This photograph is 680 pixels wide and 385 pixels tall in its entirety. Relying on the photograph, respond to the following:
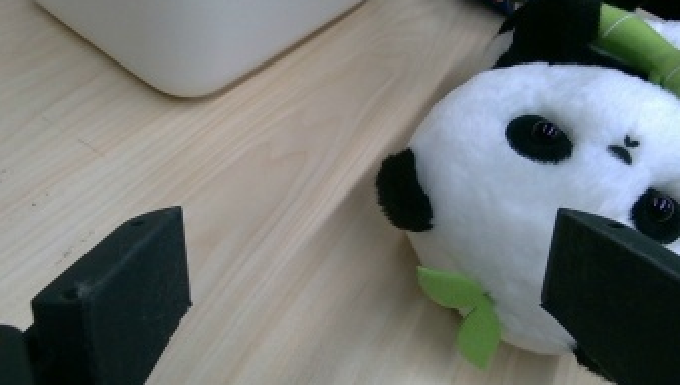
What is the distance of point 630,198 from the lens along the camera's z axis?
0.152 metres

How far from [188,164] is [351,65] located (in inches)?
5.86

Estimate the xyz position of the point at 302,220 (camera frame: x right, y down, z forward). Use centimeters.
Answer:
(-2.0, 1.5, 23.6)

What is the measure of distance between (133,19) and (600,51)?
236 millimetres

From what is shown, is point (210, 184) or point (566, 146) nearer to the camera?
point (566, 146)

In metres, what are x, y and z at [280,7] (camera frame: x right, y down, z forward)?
(-0.037, -0.114, 0.268)

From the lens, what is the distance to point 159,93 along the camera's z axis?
266mm

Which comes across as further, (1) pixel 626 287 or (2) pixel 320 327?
(2) pixel 320 327

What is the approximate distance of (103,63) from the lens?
0.271 metres

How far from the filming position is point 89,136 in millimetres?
236

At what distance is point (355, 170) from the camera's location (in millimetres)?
266

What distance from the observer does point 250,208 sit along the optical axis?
0.233m

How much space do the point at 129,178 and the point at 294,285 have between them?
0.104 meters

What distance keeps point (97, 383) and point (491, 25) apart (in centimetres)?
43.1

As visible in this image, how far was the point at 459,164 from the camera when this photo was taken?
0.174m

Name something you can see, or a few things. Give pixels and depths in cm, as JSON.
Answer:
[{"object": "green leaf", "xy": [479, 331], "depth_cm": 18.0}]

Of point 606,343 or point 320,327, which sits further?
point 320,327

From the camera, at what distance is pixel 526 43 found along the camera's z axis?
0.724 ft
